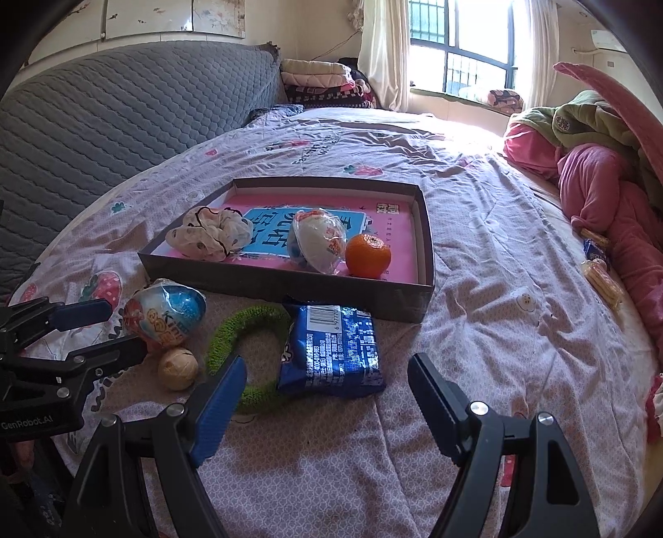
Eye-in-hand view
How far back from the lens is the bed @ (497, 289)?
214mm.
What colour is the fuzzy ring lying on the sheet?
The fuzzy ring is green.
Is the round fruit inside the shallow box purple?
No, the round fruit in the box is orange.
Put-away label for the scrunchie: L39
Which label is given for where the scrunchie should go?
Label L39
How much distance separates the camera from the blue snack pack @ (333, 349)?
144mm.
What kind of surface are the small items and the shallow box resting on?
They are resting on a bed covered with a pale patterned sheet.
